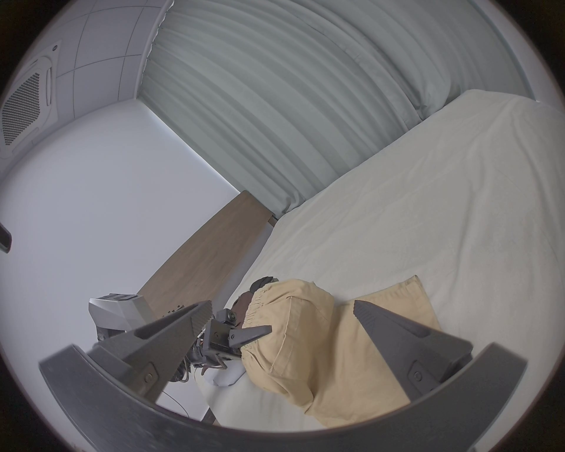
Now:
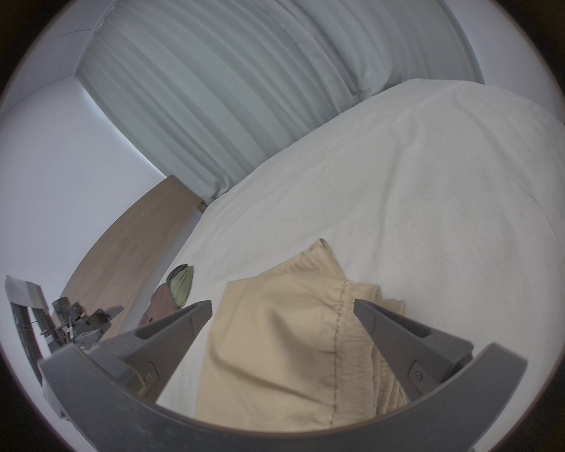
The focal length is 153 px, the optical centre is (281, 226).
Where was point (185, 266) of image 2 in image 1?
[271, 278]
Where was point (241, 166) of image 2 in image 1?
[311, 184]
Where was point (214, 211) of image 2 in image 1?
[289, 227]
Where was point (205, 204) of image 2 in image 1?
[275, 217]
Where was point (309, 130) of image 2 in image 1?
[378, 149]
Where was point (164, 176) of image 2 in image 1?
[238, 191]
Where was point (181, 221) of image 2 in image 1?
[255, 233]
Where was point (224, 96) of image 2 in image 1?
[294, 118]
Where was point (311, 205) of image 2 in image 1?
[400, 242]
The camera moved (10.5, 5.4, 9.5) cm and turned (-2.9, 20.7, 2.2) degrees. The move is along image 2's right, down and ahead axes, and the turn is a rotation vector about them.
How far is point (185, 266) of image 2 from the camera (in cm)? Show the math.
In image 1: (271, 278)
Lens distortion: too large to triangulate
Depth ≈ 53.7 cm
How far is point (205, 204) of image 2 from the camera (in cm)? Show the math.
In image 1: (275, 217)
Lens distortion: too large to triangulate
Depth ≈ 136.5 cm
